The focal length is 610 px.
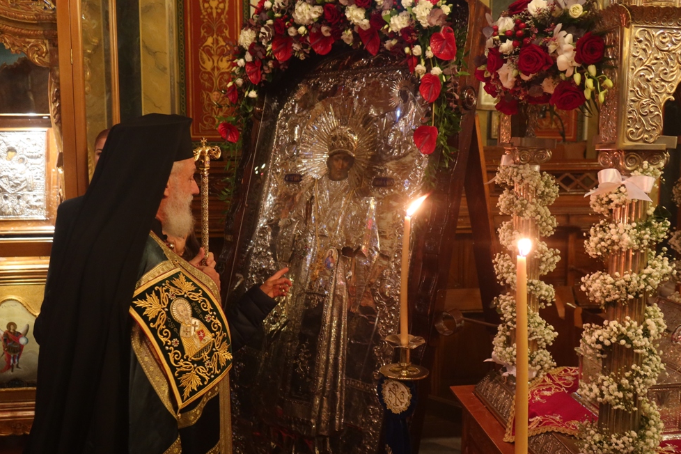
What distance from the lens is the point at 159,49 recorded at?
163 inches

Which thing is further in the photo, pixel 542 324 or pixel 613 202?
pixel 542 324

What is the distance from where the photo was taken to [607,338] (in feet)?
5.80

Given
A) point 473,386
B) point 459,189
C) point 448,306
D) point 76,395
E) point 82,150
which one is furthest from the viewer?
point 448,306

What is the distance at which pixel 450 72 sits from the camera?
2226 millimetres

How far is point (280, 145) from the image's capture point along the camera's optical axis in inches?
117

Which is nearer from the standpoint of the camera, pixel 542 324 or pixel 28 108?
pixel 542 324

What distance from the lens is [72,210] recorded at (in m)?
2.48

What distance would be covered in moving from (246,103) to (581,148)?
9.59ft

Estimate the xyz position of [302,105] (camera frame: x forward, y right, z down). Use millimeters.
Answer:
(2903, -182, -582)

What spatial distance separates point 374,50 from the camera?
245 centimetres

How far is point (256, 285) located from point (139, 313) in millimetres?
857

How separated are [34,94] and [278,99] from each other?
151cm

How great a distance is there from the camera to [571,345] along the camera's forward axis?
3.50m

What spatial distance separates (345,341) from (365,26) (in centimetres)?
128

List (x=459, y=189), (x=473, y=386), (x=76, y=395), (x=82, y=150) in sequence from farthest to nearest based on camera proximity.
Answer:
1. (x=82, y=150)
2. (x=473, y=386)
3. (x=459, y=189)
4. (x=76, y=395)

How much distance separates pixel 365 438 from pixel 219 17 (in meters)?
3.08

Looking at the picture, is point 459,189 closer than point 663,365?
No

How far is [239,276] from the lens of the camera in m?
2.95

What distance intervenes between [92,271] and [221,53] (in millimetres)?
2833

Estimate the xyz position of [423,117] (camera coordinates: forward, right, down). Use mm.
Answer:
(2340, 321, -423)

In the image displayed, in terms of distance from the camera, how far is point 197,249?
3319mm

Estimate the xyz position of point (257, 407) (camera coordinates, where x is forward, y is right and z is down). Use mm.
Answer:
(2770, -378, 827)
